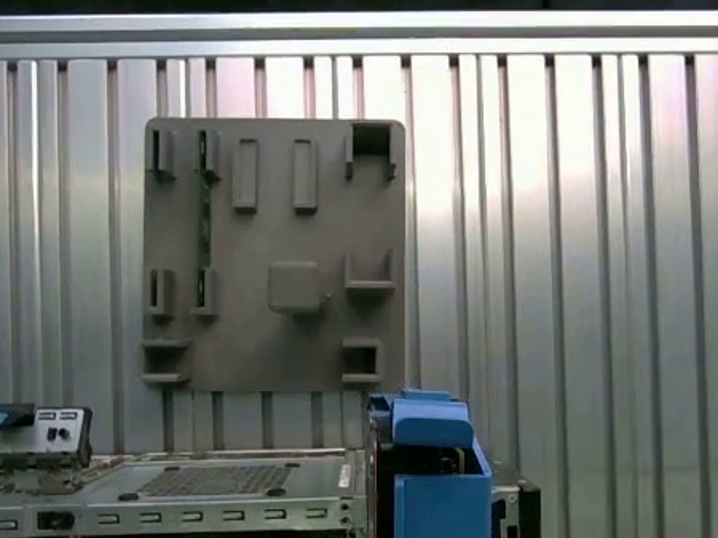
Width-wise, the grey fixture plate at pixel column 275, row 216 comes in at 20.5 cm.
